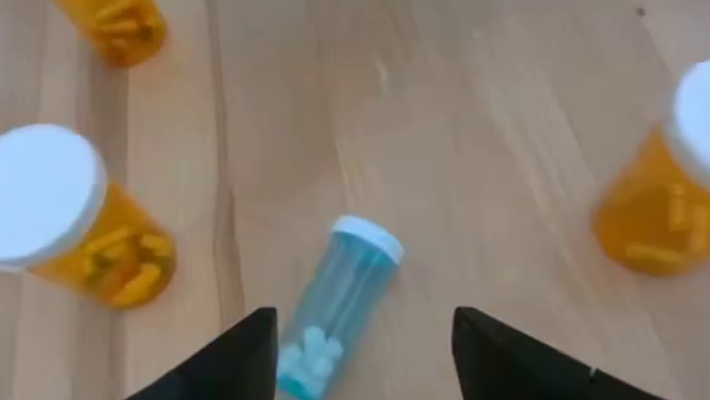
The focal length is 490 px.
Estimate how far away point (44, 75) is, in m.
0.25
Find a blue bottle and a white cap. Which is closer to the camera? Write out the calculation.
Blue bottle: at (364, 254), depth ≈ 16.4 cm
White cap: at (29, 195), depth ≈ 13.9 cm
Depths: 13.9 < 16.4
Closer: white cap
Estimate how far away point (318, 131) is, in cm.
21.3
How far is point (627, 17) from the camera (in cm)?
21.4
